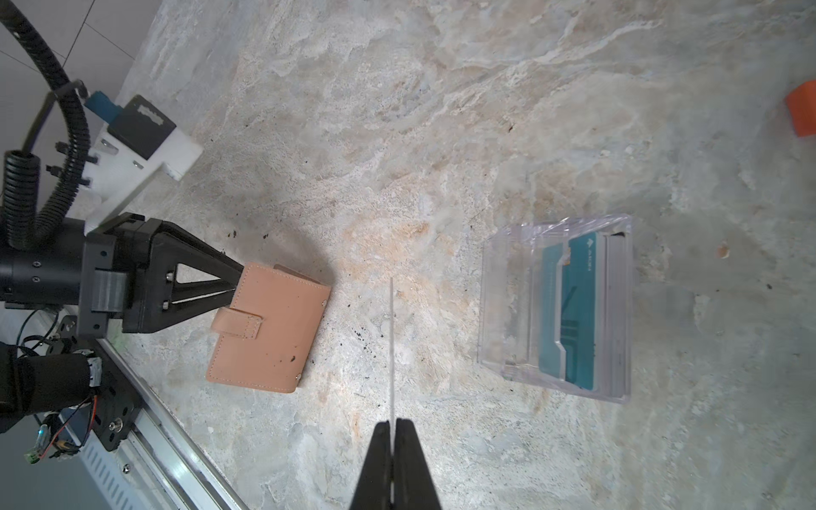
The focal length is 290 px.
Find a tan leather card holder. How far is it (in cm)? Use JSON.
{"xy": [268, 326], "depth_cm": 25.7}
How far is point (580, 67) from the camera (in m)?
0.256
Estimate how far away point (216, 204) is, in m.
0.373
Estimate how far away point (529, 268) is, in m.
0.244
